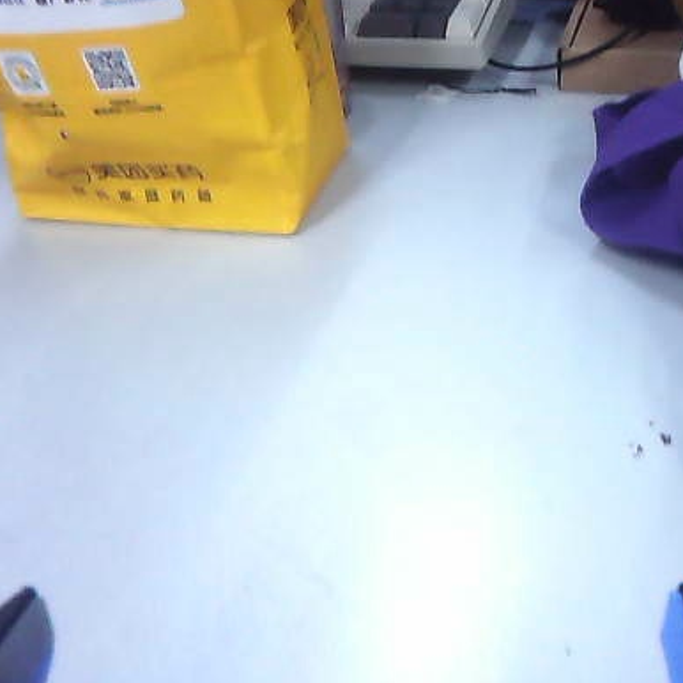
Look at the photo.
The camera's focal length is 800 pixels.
Q: What tool-frame translation puts the tip on the bag seen at column 130, row 6? Use inches. Number only. Use signs: + is right and up and forward.
A: (-4.6, 0.4, 10.4)
